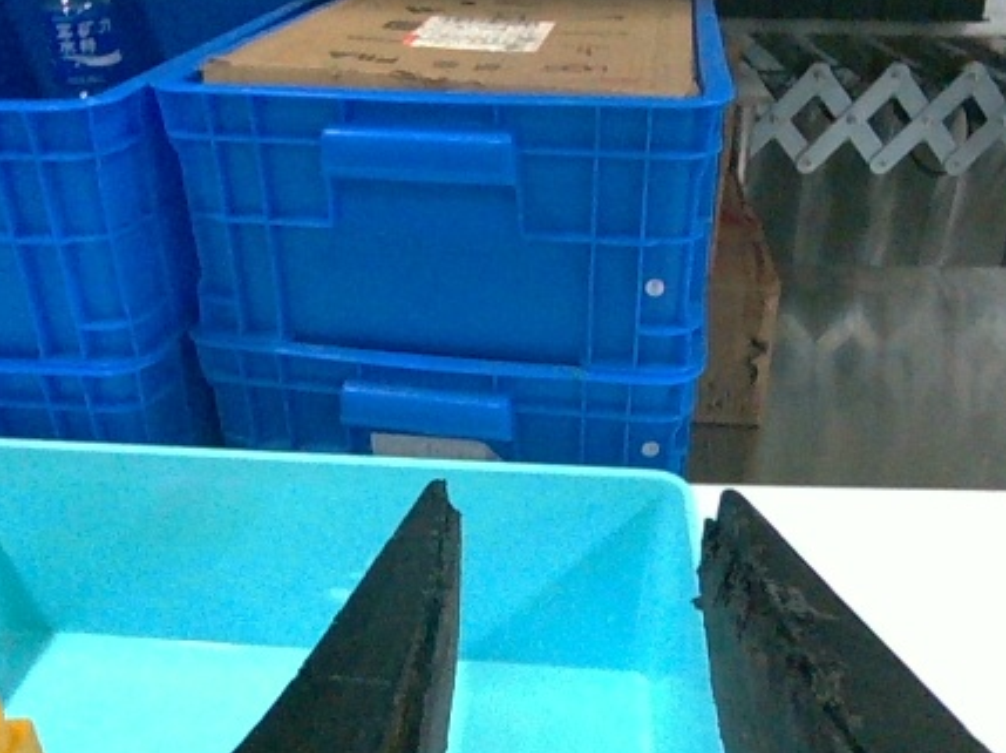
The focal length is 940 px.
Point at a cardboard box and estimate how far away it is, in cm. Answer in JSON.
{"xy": [467, 36], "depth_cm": 66.3}
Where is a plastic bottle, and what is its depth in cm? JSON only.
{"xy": [69, 17], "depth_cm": 78.1}
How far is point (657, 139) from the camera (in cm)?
48.3
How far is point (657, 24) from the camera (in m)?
0.700
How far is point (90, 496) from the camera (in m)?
0.396
